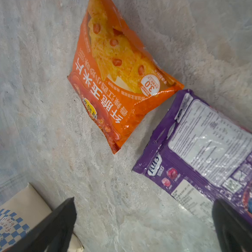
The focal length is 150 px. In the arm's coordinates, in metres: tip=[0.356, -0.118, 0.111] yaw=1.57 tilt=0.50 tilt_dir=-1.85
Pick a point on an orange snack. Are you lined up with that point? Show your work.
Orange snack: at (119, 83)
Where the gripper would land: (179, 153)
Error right in the picture ≈ -0.064 m
Error up in the picture ≈ 0.067 m
Picture right, in the arm's axes = (cos(yaw), sin(yaw)) = (cos(1.57), sin(1.57)) = (0.001, 1.000)
Picture up, in the arm's axes = (-sin(yaw), cos(yaw)) = (-1.000, 0.001)
Move = error right * picture right + error up * picture up = -0.064 * (0.001, 1.000) + 0.067 * (-1.000, 0.001) = (-0.067, -0.064) m
New position = tip + move = (0.356, -0.118) + (-0.067, -0.064) = (0.289, -0.182) m
Distance to move = sqrt((-0.067)^2 + (-0.064)^2) = 0.093 m
Lined up (within 0.02 m)? 0.093 >= 0.02, so no
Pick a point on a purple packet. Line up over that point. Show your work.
Purple packet: at (229, 155)
Where the gripper would land: (179, 153)
Error right in the picture ≈ 0.045 m
Error up in the picture ≈ 0.013 m
Picture right, in the arm's axes = (cos(yaw), sin(yaw)) = (cos(1.57), sin(1.57)) = (0.001, 1.000)
Picture up, in the arm's axes = (-sin(yaw), cos(yaw)) = (-1.000, 0.001)
Move = error right * picture right + error up * picture up = 0.045 * (0.001, 1.000) + 0.013 * (-1.000, 0.001) = (-0.013, 0.045) m
New position = tip + move = (0.356, -0.118) + (-0.013, 0.045) = (0.343, -0.073) m
Distance to move = sqrt((-0.013)^2 + 0.045^2) = 0.047 m
Lined up before moving (within 0.02 m)? 0.047 >= 0.02, so no
